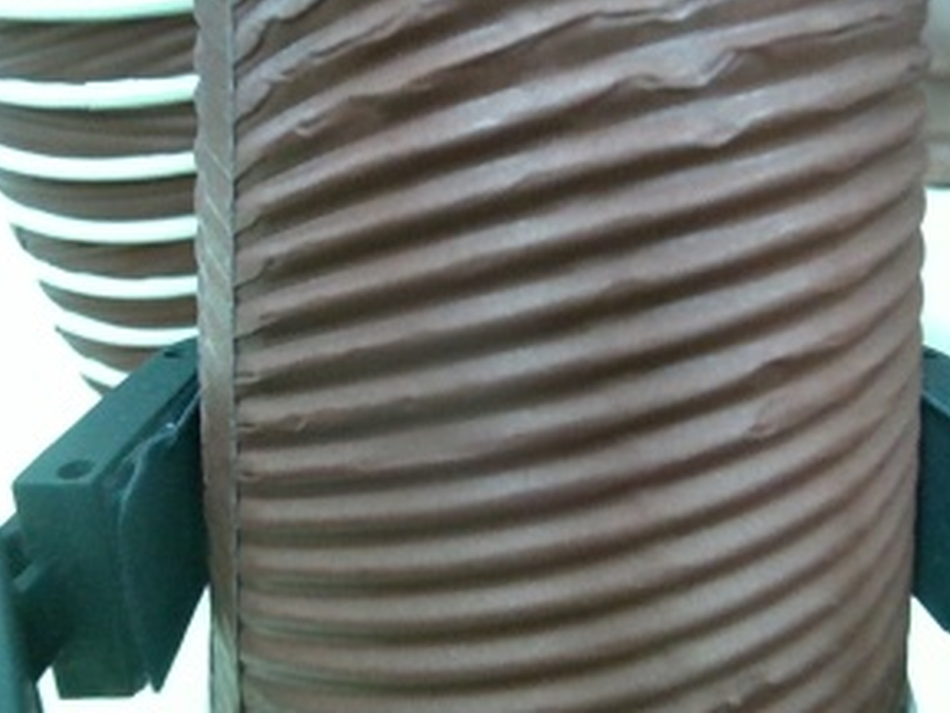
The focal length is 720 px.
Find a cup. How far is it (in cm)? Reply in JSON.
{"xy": [560, 336], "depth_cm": 5.3}
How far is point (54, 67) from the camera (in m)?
0.123
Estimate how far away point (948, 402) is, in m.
0.072
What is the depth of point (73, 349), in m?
0.175
